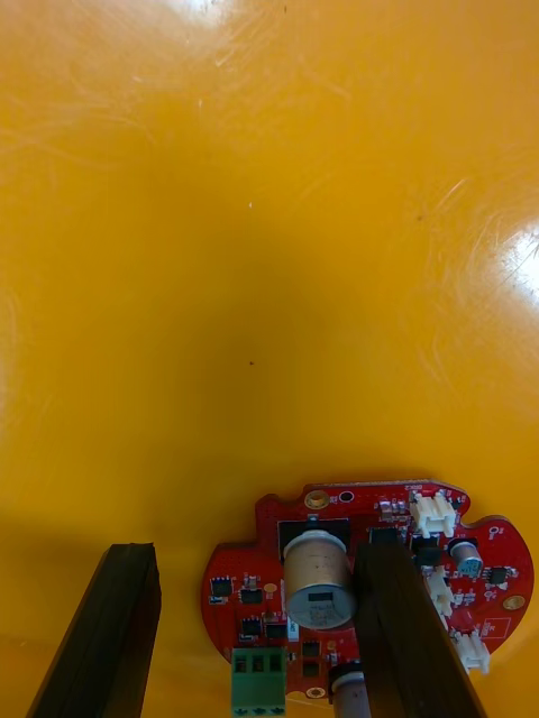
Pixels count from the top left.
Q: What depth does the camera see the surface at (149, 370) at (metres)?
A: The surface at (149, 370) sits about 0.092 meters away.
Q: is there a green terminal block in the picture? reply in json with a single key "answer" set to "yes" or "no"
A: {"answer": "yes"}
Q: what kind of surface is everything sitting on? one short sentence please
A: it's a shiny, scuffed yellow-orange surface.
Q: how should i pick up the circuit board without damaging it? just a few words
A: gently, by its edges
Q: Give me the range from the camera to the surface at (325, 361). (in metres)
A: Somewhere near 0.097 meters.
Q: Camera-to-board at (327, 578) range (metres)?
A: Around 0.095 meters.
